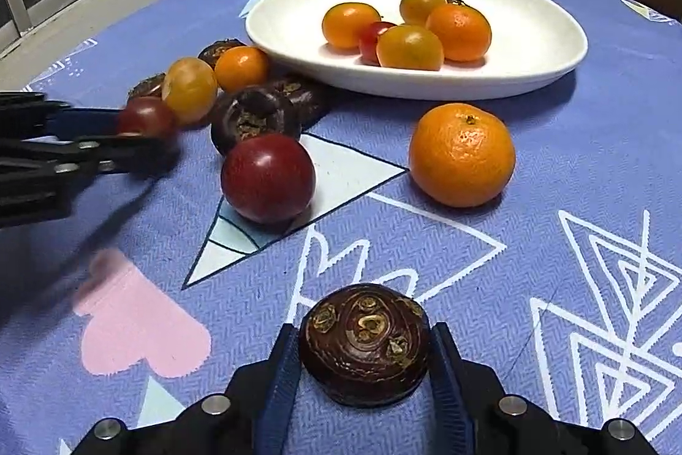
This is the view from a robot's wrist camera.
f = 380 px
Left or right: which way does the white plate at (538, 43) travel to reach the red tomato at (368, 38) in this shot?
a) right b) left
b
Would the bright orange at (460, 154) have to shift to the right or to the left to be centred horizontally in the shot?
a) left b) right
a
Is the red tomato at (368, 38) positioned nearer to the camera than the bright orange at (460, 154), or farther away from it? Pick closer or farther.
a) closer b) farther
b
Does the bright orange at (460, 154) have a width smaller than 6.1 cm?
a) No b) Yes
b
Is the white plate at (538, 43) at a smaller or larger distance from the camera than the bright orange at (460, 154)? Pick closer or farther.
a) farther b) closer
a
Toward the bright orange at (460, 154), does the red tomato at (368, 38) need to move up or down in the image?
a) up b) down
b
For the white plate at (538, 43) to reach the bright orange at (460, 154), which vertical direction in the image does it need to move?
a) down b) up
a
